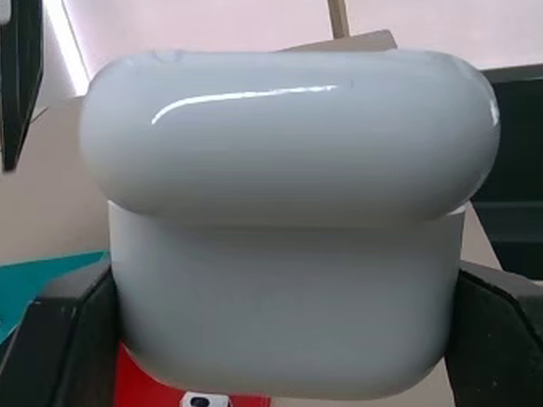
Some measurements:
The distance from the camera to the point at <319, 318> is 8.8 centimetres.
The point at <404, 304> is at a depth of 8.6 centimetres.
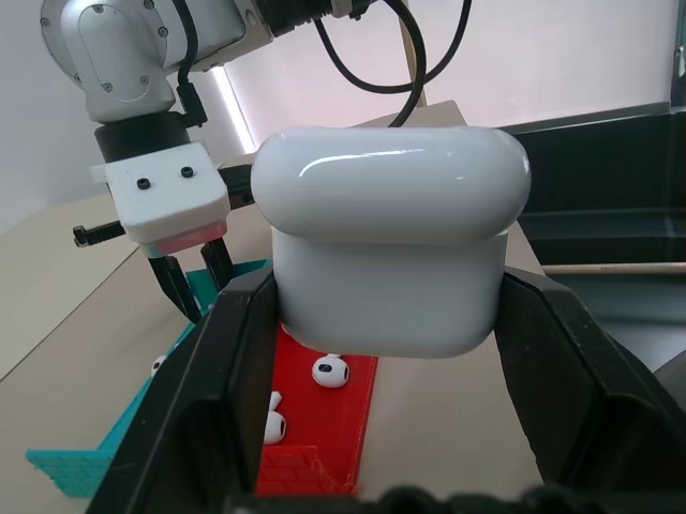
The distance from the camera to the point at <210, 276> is 29.0 centimetres.
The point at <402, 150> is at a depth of 7.4 centimetres.
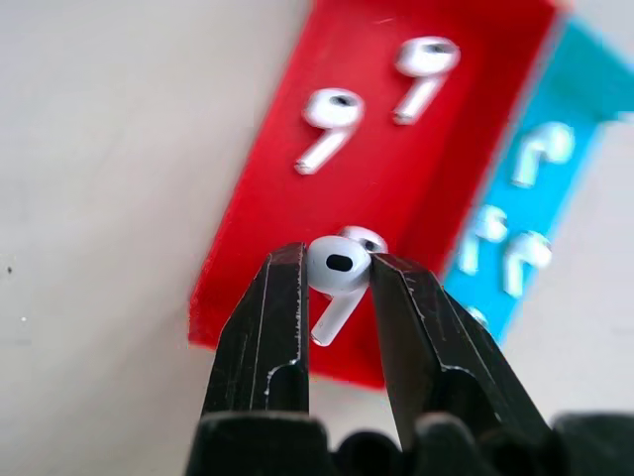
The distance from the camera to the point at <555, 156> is 17.0 centimetres.
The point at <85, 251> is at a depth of 12.8 centimetres.
